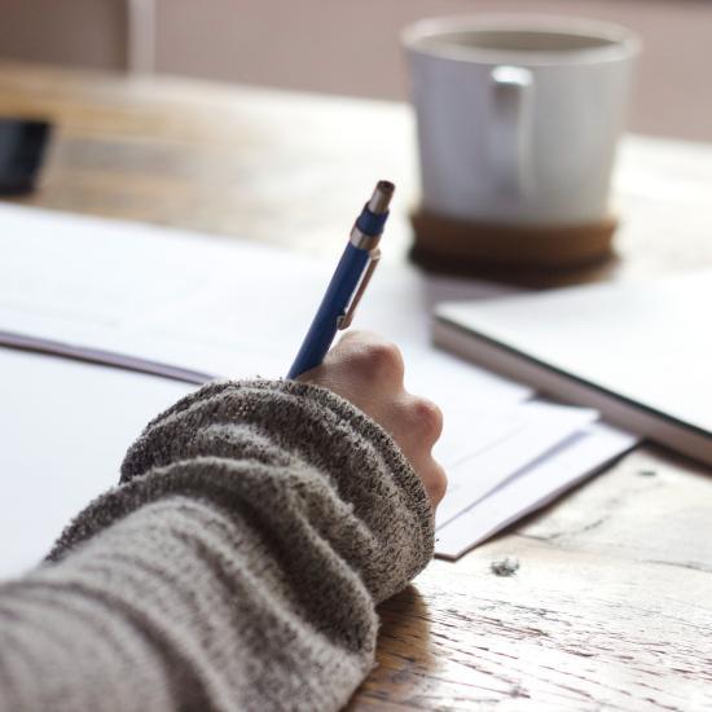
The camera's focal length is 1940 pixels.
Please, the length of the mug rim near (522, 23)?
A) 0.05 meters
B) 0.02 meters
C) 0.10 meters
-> C
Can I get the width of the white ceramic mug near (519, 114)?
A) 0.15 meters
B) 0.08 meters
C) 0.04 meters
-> B
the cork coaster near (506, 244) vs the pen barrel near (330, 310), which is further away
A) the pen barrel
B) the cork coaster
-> B
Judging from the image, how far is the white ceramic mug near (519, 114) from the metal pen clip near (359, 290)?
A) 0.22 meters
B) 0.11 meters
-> A
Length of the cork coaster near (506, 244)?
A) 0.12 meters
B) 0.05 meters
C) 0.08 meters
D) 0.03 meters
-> C
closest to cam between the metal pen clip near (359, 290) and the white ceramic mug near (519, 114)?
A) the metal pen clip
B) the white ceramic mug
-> A
